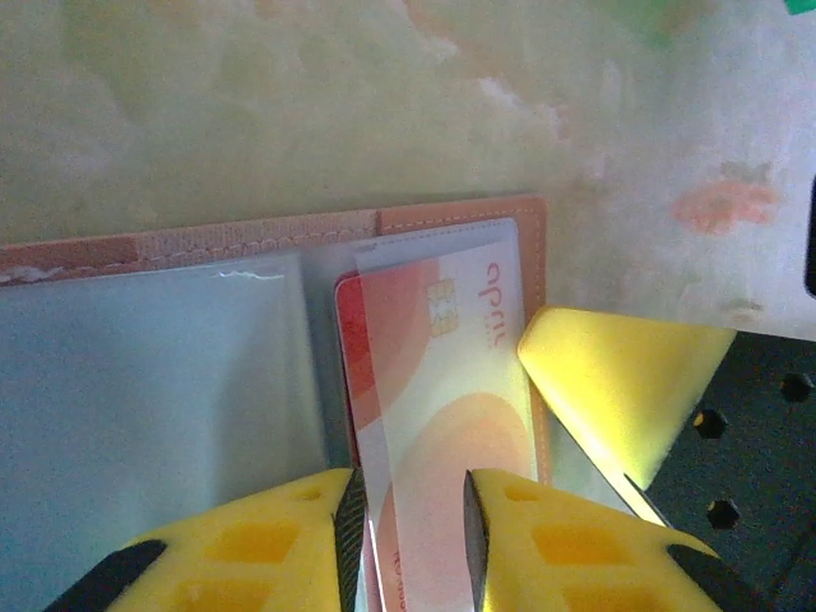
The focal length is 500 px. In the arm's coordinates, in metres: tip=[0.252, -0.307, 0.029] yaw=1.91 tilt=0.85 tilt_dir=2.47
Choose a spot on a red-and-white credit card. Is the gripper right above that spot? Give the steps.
Red-and-white credit card: pixel (440, 370)
Spot straight below the gripper: (380, 447)
Error right in the image: about 0.019 m
Error up in the image: about 0.014 m
Image right, in the arm's axes = (cos(yaw), sin(yaw)) = (cos(1.91), sin(1.91)) = (-0.333, 0.943)
Image up, in the arm's axes = (-sin(yaw), cos(yaw)) = (-0.943, -0.333)
Move = error right * image right + error up * image up = 0.019 * (-0.333, 0.943) + 0.014 * (-0.943, -0.333) = (-0.020, 0.013) m
Goal = tip + move = (0.252, -0.307) + (-0.020, 0.013) = (0.232, -0.294) m
Distance to move = sqrt((-0.020)^2 + 0.013^2) = 0.024 m
Lined up (within 0.02 m)? 0.024 >= 0.02, so no
